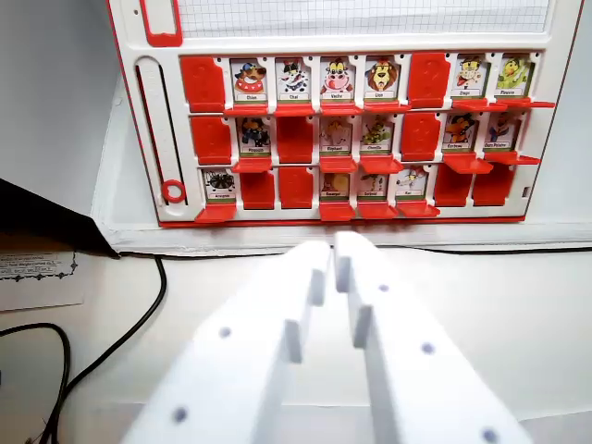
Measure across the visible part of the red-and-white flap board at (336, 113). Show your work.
Physical size ~ 31.0 cm
Opposite edges: (132, 113), (553, 113)
Size in pixels = 553 - 132 = 421 px
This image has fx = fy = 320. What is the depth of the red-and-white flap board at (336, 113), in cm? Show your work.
Depth = focal length * physical size / size in pixels = 320 * 31.0 / 421 = 23.6 cm
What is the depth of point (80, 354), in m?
0.25
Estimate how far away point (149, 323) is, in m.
0.26
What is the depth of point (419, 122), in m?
0.24
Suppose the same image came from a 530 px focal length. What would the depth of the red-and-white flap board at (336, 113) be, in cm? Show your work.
Depth = focal length * physical size / size in pixels = 530 * 31.0 / 421 = 39.0 cm
